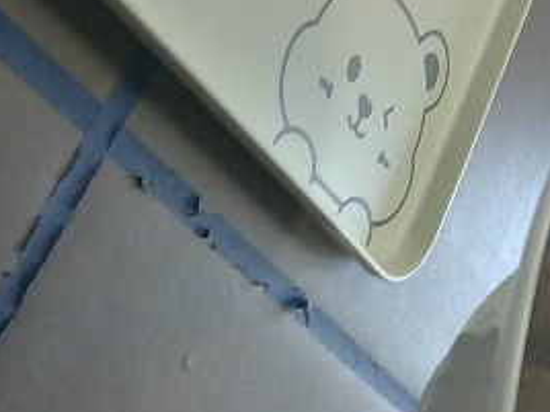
(1) From this vantage point, how far off is the surface at 413,242?
Options: 42.0 cm | 20.9 cm
Solution: 42.0 cm
(2) If I drew a straight line from the surface at 370,158 to the surface at 9,199, how long would it be?
Options: 5.6 cm | 8.1 cm | 17.2 cm | 11.8 cm
Solution: 17.2 cm
(3) Seen from the camera, which is farther off, the surface at 9,199 or the surface at 370,158?
Options: the surface at 370,158 | the surface at 9,199
Solution: the surface at 370,158
(4) Which would the camera see as farther away: the surface at 146,64 or the surface at 548,117?
Options: the surface at 146,64 | the surface at 548,117
Solution: the surface at 548,117
(5) Let me know the depth of the surface at 477,218.
Options: 94.1 cm | 48.2 cm
Solution: 48.2 cm
